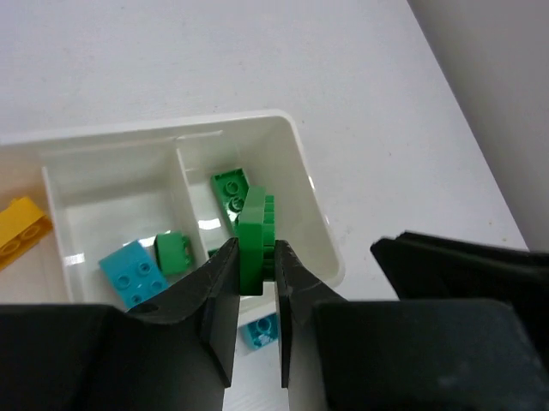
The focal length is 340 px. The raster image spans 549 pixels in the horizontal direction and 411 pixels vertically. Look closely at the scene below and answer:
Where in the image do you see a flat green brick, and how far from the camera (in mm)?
[253,224], 132 mm

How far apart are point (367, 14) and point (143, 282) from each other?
0.475m

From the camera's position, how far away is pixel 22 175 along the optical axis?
21.8 cm

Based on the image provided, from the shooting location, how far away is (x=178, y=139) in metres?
0.244

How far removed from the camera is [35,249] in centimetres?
25.4

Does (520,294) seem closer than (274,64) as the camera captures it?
Yes

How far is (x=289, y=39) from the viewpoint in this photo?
412 mm

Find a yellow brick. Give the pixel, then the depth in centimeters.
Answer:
(22, 227), 22.6 centimeters

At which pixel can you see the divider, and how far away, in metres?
[185,193], 0.253 metres

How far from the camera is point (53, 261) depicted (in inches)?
10.10

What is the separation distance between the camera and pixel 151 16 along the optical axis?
348 mm

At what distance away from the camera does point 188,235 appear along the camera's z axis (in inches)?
10.72

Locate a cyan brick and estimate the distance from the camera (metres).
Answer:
(133, 274), 0.236 metres

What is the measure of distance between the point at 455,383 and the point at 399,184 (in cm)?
41.2

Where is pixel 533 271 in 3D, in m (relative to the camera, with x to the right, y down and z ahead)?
(0.100, 0.024, 0.130)

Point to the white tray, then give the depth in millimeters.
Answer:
[293, 170], 269 millimeters

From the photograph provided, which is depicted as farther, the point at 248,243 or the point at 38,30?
the point at 38,30

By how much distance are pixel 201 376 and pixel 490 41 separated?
61.3 cm

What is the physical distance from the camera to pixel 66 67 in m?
0.302

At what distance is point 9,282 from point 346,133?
13.97 inches

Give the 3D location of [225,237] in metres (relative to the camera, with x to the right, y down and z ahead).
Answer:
(-0.048, 0.025, 0.311)

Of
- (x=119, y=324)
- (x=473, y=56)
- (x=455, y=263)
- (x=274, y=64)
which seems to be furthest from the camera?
(x=473, y=56)

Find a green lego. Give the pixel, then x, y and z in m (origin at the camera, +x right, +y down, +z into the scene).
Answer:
(230, 190), at (-0.043, -0.019, 0.315)
